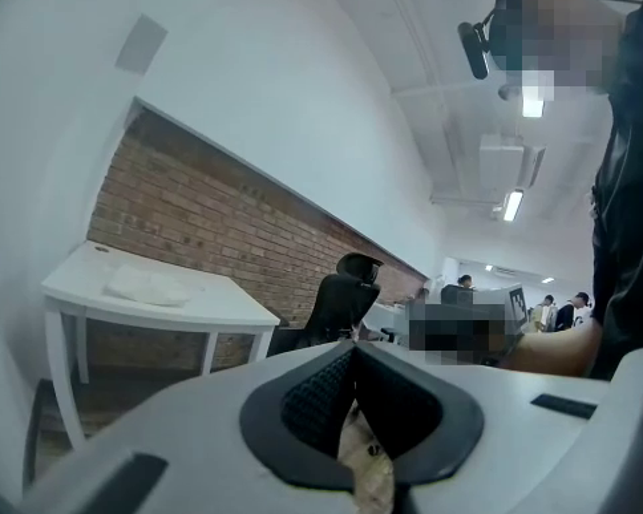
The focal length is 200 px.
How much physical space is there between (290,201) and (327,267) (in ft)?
2.315

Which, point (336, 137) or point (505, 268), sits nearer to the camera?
point (336, 137)

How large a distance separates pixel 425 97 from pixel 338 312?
2375mm

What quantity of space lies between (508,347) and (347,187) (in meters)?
1.567

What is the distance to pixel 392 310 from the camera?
77.34 inches

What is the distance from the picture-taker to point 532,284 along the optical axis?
279.4cm

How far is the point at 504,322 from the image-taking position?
0.178 m

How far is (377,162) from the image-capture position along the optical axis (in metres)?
1.802

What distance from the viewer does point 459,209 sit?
11.984 feet

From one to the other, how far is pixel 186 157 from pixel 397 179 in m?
2.083

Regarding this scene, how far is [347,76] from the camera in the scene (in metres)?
1.264

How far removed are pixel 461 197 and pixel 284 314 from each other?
353.0 cm

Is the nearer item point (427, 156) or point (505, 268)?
point (427, 156)

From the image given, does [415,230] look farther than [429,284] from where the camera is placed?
No

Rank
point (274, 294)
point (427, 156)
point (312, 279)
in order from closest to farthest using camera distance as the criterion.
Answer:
point (274, 294)
point (312, 279)
point (427, 156)

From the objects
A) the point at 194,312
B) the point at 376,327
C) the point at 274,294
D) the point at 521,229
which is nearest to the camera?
the point at 194,312

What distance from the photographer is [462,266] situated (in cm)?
394.1

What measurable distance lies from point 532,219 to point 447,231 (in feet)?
6.108

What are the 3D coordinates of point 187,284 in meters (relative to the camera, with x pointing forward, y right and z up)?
(0.799, -0.574, -0.124)

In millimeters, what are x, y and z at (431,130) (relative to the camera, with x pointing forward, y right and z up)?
(2053, 1376, 1633)

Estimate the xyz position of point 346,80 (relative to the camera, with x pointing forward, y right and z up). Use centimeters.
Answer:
(126.7, 15.5, 142.0)

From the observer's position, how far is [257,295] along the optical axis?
1.378m

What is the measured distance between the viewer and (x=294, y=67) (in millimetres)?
967
